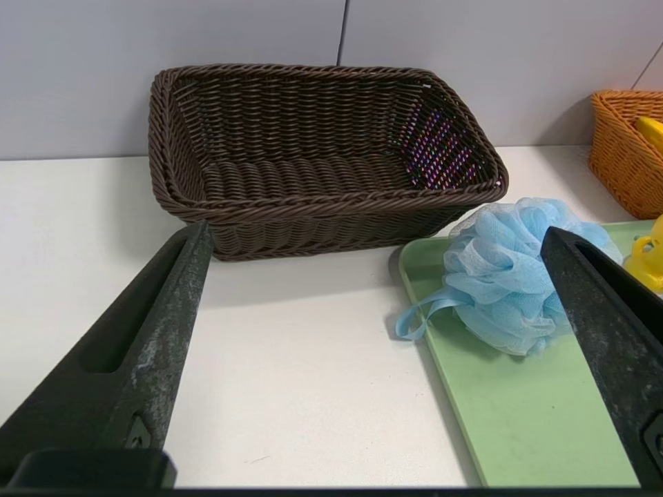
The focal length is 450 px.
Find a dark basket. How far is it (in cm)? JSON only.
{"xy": [324, 159], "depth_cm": 50.8}
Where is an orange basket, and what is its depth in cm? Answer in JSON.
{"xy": [650, 187], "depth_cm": 50.0}
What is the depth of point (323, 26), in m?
0.427
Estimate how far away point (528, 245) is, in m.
0.323
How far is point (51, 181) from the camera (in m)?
0.445
